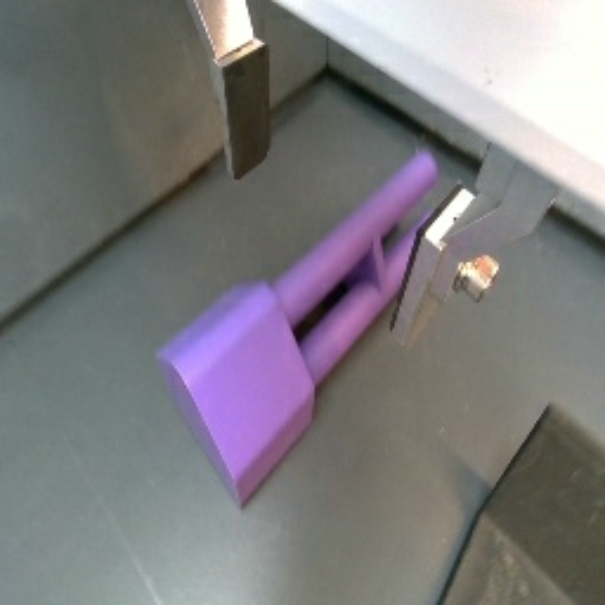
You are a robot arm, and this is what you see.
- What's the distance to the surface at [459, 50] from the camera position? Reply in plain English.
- It's roughly 6.6 cm from the lens.
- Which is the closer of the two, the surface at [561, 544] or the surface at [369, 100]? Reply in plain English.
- The surface at [561, 544] is closer.
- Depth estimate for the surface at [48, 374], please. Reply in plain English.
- About 17.7 cm from the camera.
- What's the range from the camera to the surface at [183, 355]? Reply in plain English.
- 12.4 cm.
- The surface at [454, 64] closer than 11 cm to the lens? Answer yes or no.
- Yes.
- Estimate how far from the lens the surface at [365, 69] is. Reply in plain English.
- Roughly 27.0 cm from the viewpoint.
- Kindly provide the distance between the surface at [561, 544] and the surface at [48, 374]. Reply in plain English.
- ~22.3 cm
